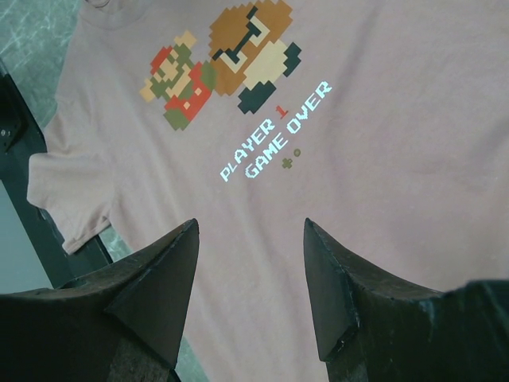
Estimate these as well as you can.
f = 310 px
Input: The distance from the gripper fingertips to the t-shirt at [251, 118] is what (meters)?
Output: 0.191 metres, roughly.
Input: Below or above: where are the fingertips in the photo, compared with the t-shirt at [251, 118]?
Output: In the photo, the fingertips are below the t-shirt at [251, 118].
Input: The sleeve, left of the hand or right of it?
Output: It's left for the sleeve.
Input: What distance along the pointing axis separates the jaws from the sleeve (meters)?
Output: 0.214 metres or so.
